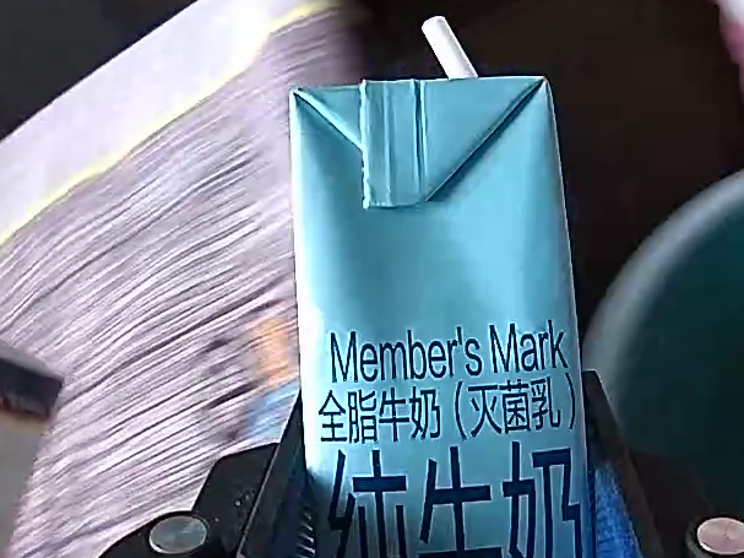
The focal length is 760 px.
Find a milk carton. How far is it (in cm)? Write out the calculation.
Position in the image: (447, 460)
Edges: (313, 487), (587, 463)
Span in pixels = sqrt((587 - 313)^2 + (487 - 463)^2) = 275 px
Real span: about 3.6 cm
Distance from the camera = focal length * real span / span in pixels = 760 * 3.6 / 275 = 9.9 cm
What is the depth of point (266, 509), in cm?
8.3
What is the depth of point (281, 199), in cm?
35.5
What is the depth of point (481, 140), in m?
0.104
